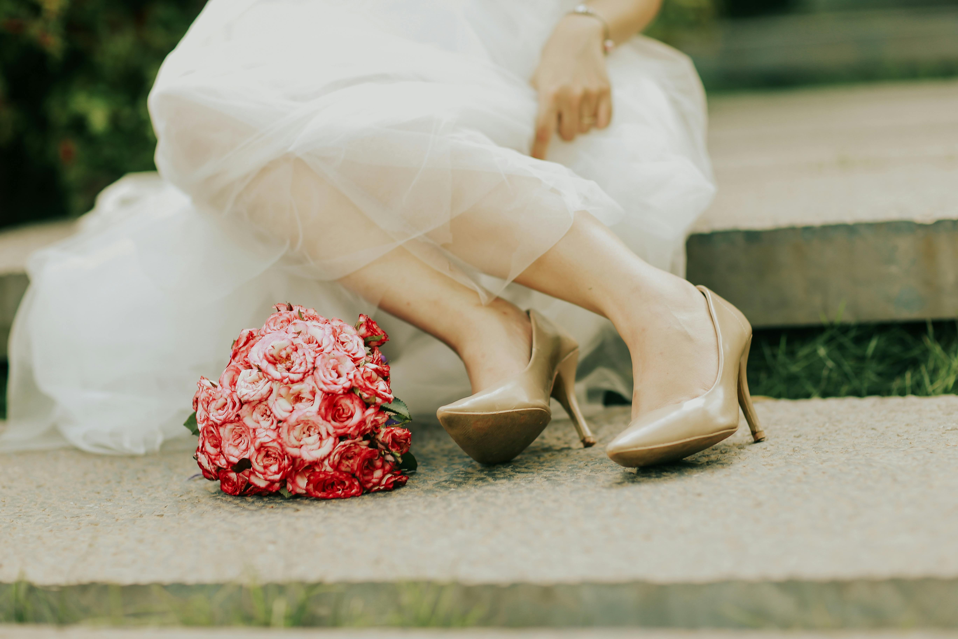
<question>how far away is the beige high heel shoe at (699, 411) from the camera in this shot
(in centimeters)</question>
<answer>106.2 cm.</answer>
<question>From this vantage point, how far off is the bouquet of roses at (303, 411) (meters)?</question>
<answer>1.091 m.</answer>
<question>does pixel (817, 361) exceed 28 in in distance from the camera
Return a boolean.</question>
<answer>True</answer>
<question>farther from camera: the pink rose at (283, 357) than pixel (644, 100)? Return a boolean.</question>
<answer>False</answer>
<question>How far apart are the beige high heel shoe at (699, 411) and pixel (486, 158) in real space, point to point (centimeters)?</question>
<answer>34.1 cm.</answer>
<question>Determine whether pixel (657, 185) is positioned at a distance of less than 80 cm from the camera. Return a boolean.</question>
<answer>False</answer>
